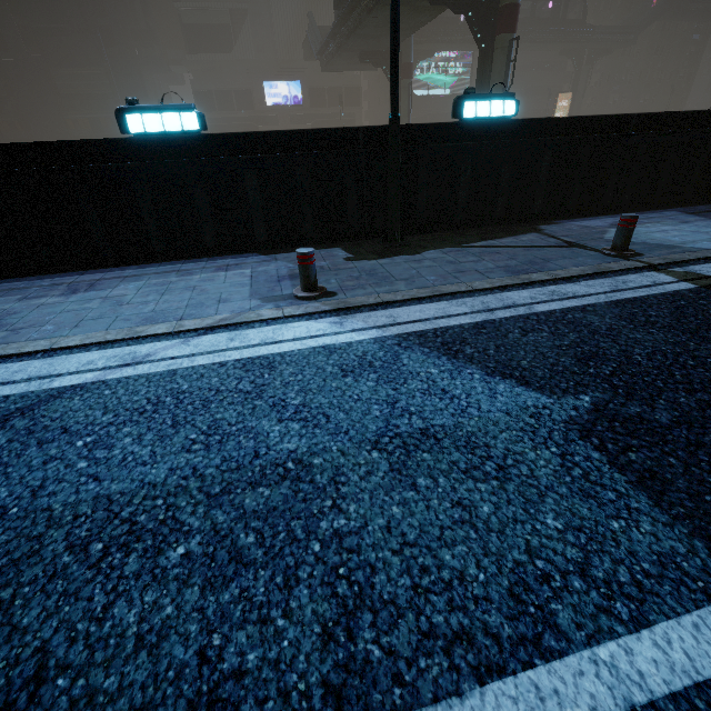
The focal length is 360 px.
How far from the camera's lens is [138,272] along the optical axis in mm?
6160

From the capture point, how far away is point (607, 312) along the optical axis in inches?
156

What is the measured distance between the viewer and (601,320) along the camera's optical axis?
3.80m

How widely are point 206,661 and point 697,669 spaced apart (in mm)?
1887

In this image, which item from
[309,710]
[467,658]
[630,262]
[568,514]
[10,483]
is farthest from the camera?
[630,262]

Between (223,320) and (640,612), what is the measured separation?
4154mm

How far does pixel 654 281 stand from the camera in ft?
15.3

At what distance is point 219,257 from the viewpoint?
679 centimetres

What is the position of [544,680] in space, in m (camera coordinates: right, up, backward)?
(0.71, -1.22, -1.33)

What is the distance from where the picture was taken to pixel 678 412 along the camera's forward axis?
8.30 ft

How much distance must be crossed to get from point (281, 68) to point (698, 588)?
64.7 meters

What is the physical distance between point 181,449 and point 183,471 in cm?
22

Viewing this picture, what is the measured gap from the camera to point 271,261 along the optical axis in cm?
636

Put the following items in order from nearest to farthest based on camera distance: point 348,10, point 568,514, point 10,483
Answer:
point 568,514 < point 10,483 < point 348,10

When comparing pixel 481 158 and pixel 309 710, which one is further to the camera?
pixel 481 158

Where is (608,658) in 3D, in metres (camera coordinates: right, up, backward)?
(0.98, -1.17, -1.38)

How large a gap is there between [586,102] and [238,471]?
83.1m

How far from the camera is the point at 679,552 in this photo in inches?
67.1

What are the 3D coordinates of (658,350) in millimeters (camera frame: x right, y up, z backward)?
(2759, 46, -3240)

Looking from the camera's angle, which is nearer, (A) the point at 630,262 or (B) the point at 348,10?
(A) the point at 630,262

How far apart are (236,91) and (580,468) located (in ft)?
209

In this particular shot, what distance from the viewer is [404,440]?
2424mm

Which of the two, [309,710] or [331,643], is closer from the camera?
[309,710]
